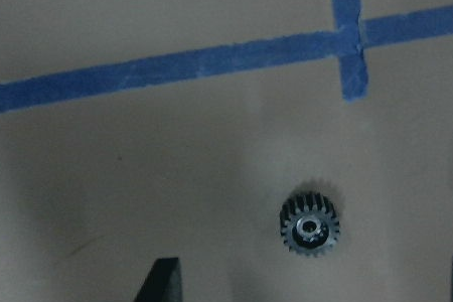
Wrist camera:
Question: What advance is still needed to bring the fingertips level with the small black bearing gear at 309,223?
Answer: The small black bearing gear at 309,223 is 1.6 centimeters ahead.

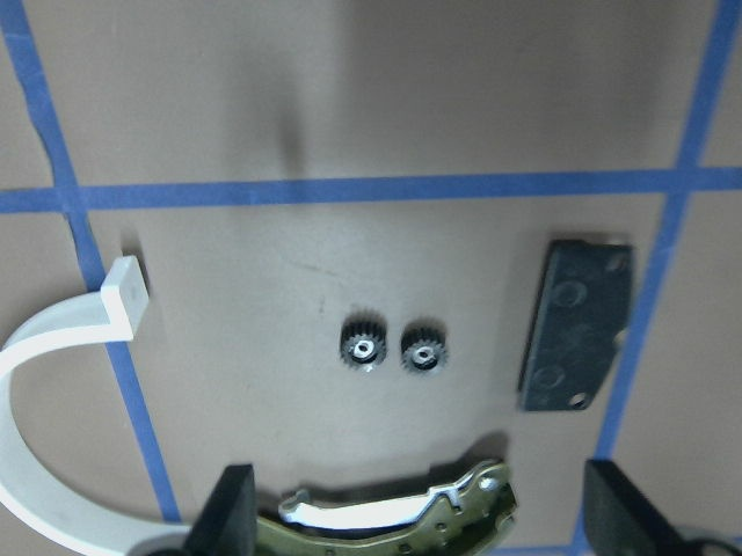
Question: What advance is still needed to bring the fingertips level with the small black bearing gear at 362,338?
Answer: The small black bearing gear at 362,338 is 8.3 centimeters ahead.

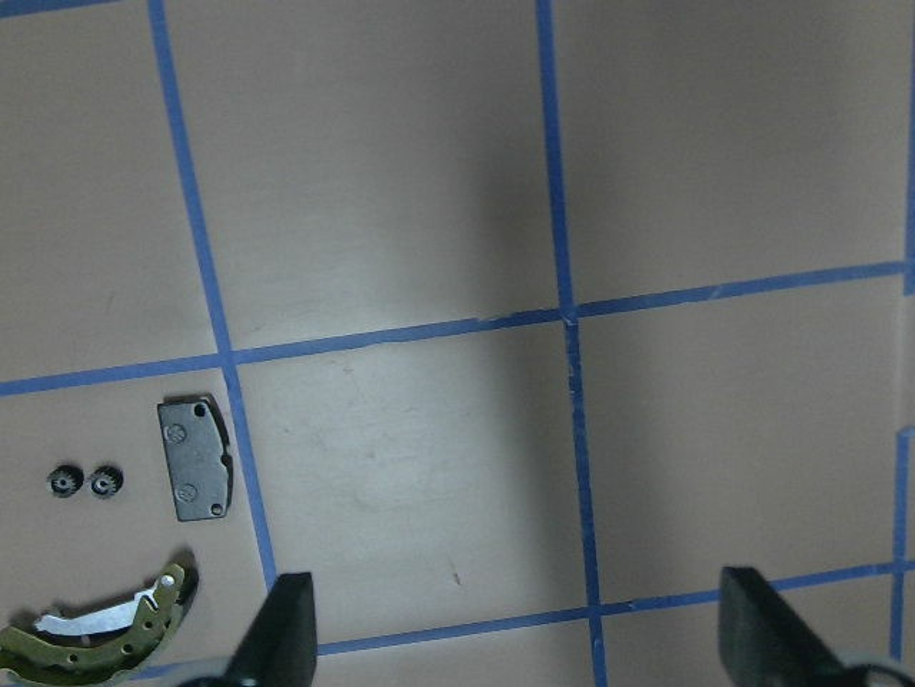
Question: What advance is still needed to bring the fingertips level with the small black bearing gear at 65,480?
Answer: The small black bearing gear at 65,480 is 30.3 centimeters ahead.

